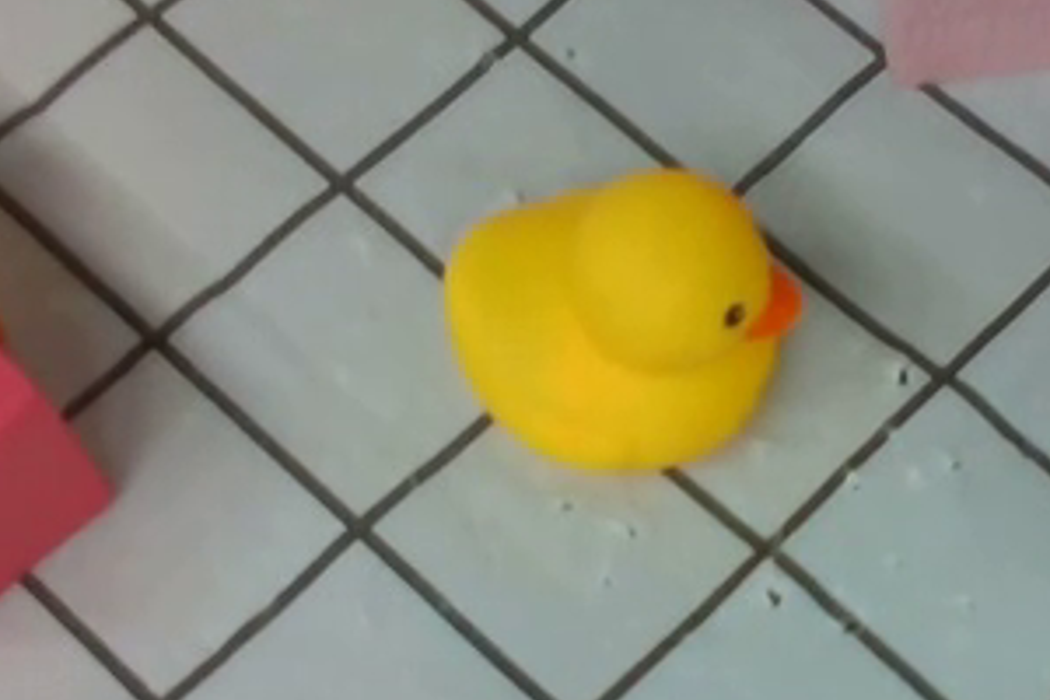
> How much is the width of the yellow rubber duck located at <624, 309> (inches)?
2.0 in wide.
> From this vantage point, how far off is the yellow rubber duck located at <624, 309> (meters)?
Roughly 0.294 m from the viewpoint.
